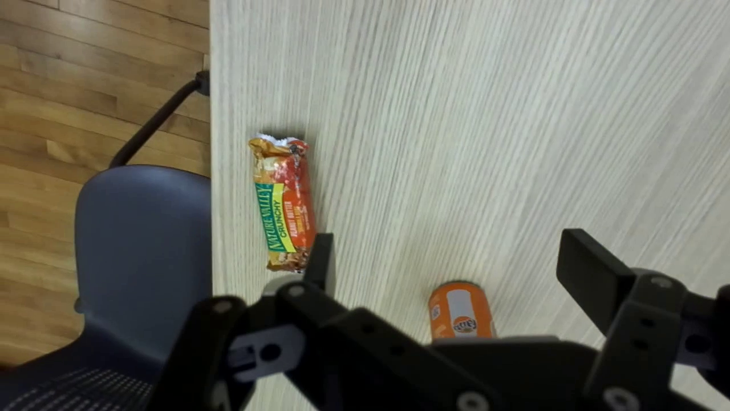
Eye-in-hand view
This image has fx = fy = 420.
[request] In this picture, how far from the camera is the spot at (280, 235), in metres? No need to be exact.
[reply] 0.34 m, roughly.
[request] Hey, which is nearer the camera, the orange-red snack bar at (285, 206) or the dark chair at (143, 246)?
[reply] That's the orange-red snack bar.
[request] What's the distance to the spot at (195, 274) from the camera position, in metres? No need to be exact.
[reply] 0.75 m.
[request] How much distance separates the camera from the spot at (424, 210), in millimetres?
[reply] The depth is 355 mm.
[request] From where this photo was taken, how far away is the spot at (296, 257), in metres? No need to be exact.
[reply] The camera is 0.35 m from the spot at (296, 257).
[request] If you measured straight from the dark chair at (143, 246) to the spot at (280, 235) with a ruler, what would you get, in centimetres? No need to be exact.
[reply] About 50 cm, straight-line.
